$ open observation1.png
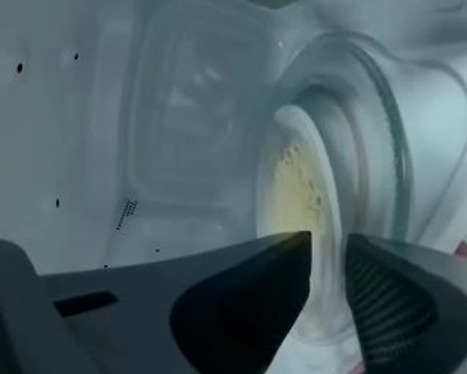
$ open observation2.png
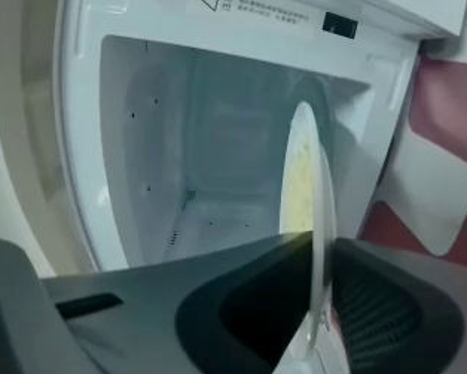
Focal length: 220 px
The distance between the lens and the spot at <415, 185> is 0.14 m.
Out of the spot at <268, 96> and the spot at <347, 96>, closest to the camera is the spot at <347, 96>.
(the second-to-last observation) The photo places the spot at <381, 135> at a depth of 0.10 m.
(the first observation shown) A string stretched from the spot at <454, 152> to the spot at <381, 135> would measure 0.04 m.
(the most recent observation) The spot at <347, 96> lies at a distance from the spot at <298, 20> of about 0.08 m.
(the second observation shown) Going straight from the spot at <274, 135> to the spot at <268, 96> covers 0.07 m.
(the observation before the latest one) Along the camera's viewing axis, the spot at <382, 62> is 0.09 m out.
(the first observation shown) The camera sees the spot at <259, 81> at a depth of 0.26 m.
